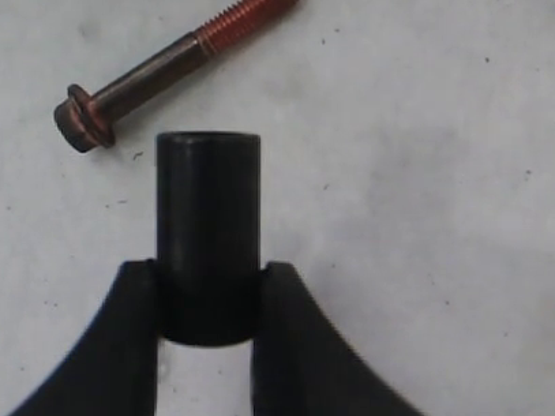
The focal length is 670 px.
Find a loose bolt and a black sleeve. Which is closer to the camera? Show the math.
Loose bolt: pixel (176, 64), depth ≈ 18.5 cm
Black sleeve: pixel (207, 223), depth ≈ 11.2 cm
Compare the depths: 11.2 < 18.5
Answer: black sleeve
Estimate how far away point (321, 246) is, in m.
0.171
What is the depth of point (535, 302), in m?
0.155
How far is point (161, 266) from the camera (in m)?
0.115
